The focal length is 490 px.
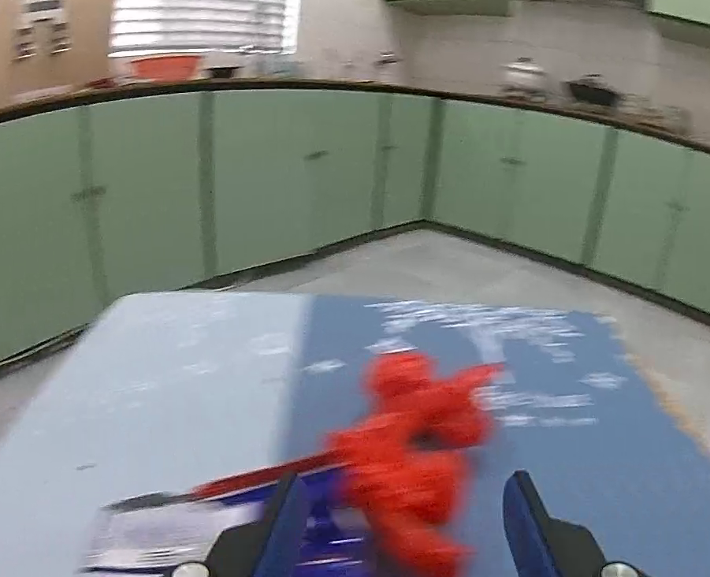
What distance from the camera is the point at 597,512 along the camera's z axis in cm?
24.6

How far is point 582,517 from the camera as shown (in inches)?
9.56

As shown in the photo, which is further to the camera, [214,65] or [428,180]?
[428,180]

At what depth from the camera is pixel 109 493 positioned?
0.825 feet

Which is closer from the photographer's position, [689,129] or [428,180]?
[689,129]

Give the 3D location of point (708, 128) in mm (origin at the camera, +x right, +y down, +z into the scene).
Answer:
(1800, -939, 1962)

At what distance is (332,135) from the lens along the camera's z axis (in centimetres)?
199.7

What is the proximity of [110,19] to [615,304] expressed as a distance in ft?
7.499

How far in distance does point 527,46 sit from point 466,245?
4.406ft

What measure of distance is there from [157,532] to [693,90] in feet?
9.294

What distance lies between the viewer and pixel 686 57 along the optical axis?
1929 mm

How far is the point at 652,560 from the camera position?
0.678ft

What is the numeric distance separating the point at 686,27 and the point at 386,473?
2491mm

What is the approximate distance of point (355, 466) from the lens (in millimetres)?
216

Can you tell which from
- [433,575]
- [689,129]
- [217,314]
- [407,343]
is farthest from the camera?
[689,129]

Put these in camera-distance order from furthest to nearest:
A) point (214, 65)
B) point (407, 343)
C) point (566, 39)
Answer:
point (566, 39), point (214, 65), point (407, 343)

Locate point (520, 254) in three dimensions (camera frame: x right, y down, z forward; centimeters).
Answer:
(84.3, -19.3, 239.4)

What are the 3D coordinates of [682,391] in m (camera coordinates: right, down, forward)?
(1.055, 0.298, 1.278)

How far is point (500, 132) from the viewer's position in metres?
2.284

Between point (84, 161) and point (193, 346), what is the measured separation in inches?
46.66

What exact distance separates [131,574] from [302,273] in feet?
6.076

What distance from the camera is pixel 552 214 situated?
2.212 metres

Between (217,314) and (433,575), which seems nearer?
(433,575)
